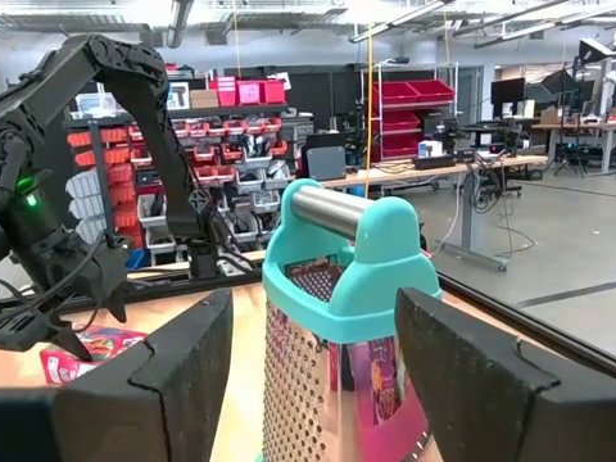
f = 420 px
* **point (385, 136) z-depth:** 16 ft.
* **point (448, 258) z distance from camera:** 11 ft.
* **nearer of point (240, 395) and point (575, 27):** Point (240, 395).
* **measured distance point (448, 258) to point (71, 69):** 10 ft.
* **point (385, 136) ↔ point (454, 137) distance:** 5 ft.
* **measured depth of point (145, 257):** 8 ft.
